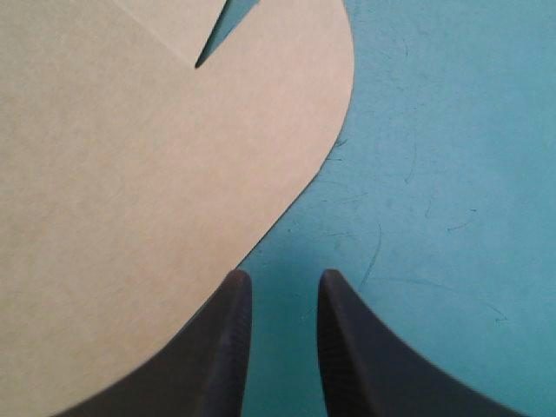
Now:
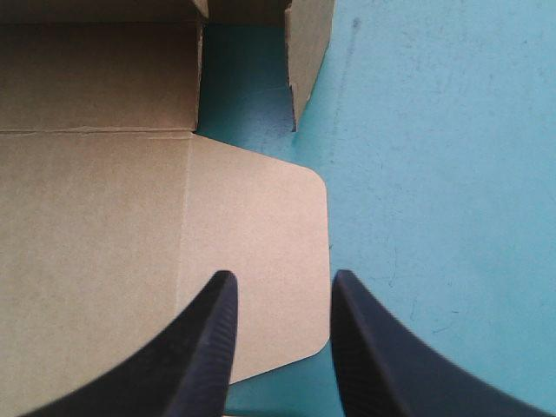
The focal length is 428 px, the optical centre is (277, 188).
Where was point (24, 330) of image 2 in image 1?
[24, 217]
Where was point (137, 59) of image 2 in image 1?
out of view
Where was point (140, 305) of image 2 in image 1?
[143, 195]
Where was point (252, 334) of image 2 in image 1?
[259, 228]
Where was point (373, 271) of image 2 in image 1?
[390, 167]
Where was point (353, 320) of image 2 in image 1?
on the gripper
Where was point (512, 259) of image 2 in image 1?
[540, 157]
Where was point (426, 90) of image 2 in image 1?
out of view
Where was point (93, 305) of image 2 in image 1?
[94, 193]
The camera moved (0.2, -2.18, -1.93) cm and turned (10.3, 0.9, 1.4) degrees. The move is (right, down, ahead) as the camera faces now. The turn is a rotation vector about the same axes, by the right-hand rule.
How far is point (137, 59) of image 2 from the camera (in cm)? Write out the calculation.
Match in image 1: out of view, so can't triangulate
Depth by eye ≈ 33.9 cm
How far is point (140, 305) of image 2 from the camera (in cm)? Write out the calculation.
Match in image 1: (143, 195)
Lens distortion: small
With the camera's turn undone = (143, 195) rotated by (-10.3, -0.9, -1.4) degrees = (134, 277)
Shift in y = 277 − 305 = -28 px
Pixels from centre = 277 − 188 = 89 px
Depth = (focal length × move down − pixels from centre × move ahead) / shift = (428 × (-2.18) − 89 × (-1.93)) / (-28) = (-933.04 − (-171.77)) / (-28) = -761.27 / (-28) = 27.2 cm
